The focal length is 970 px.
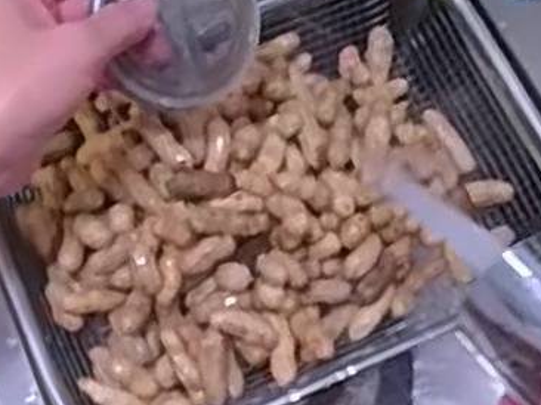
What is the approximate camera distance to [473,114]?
565 mm

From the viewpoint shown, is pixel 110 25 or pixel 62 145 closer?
pixel 110 25

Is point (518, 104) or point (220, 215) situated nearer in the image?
point (220, 215)

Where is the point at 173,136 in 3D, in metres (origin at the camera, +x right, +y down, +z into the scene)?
(-0.050, -0.034, 0.505)

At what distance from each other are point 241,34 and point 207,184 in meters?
0.077

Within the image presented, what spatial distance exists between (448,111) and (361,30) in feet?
0.240

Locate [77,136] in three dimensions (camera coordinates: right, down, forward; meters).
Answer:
(-0.108, -0.037, 0.545)

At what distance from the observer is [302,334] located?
0.501 meters

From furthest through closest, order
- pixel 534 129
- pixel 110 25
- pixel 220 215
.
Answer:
pixel 534 129 → pixel 220 215 → pixel 110 25

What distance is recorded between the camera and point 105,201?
50.7cm

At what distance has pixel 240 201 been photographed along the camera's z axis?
1.625 ft

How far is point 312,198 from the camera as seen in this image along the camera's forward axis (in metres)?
0.509

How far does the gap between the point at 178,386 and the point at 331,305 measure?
9.2 centimetres

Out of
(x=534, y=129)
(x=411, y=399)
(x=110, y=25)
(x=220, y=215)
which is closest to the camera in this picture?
(x=110, y=25)

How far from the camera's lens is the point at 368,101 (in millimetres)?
573

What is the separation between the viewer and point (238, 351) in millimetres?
497

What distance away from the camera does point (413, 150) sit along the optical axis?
54.7cm

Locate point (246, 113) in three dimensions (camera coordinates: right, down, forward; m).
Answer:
(-0.013, -0.049, 0.536)

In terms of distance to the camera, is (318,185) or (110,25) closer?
(110,25)

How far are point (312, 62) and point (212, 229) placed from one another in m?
0.148

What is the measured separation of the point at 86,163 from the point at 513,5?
0.261 meters

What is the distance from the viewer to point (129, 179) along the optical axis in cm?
50.7

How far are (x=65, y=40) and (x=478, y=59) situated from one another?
26.1 cm
